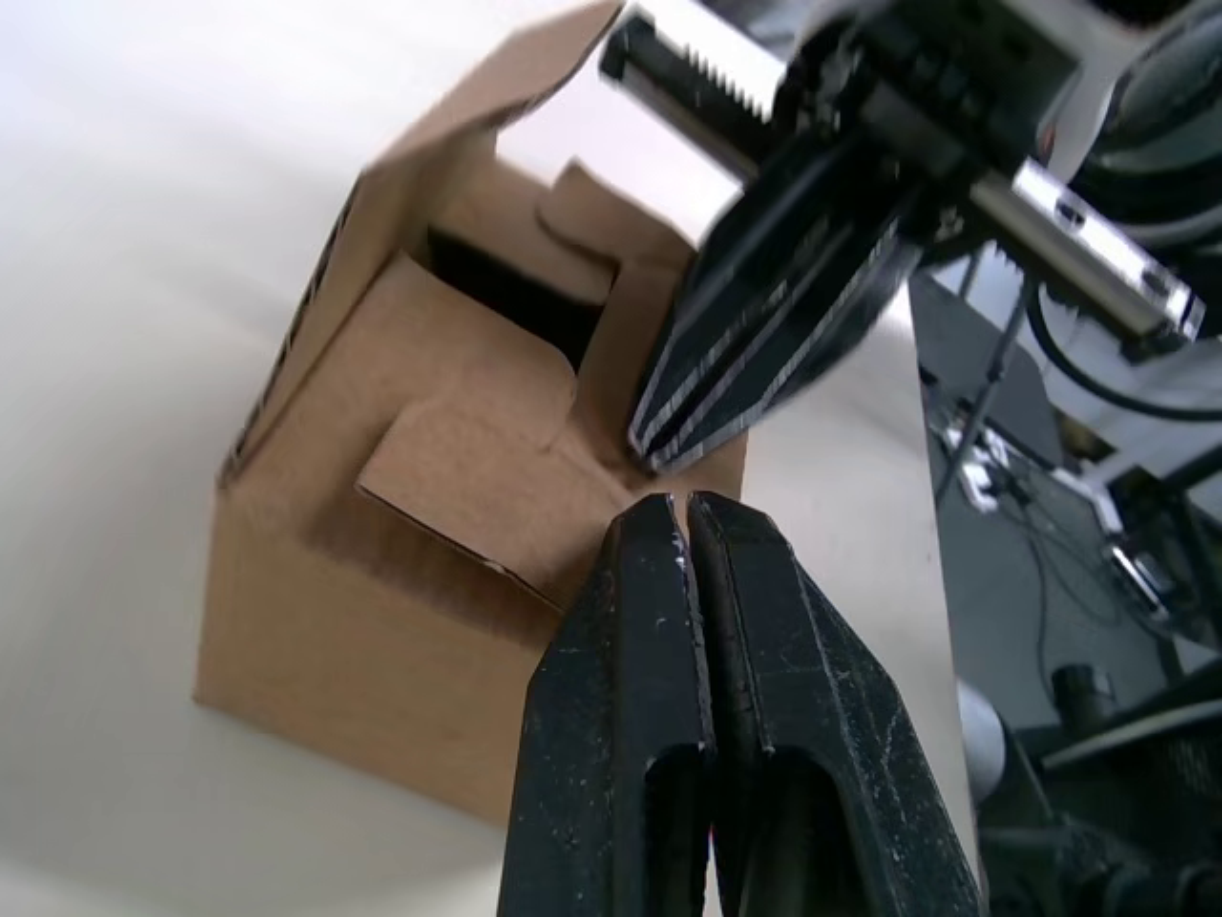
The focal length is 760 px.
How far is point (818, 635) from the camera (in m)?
0.066
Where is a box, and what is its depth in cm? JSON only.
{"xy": [426, 476], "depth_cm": 8.8}
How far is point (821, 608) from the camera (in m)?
0.069
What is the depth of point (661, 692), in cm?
6.1
